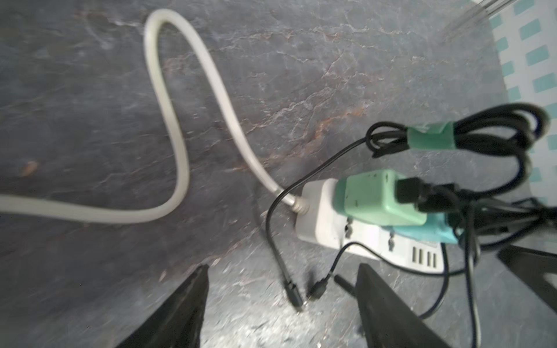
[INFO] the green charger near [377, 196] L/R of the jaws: right
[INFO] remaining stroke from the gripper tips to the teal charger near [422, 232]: 40 mm
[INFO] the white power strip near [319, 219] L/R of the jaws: right
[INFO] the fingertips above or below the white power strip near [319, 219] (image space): below
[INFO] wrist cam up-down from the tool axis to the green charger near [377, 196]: up: 22 mm
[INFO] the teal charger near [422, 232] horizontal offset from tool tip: right: 98 mm
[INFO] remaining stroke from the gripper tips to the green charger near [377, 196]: 34 mm
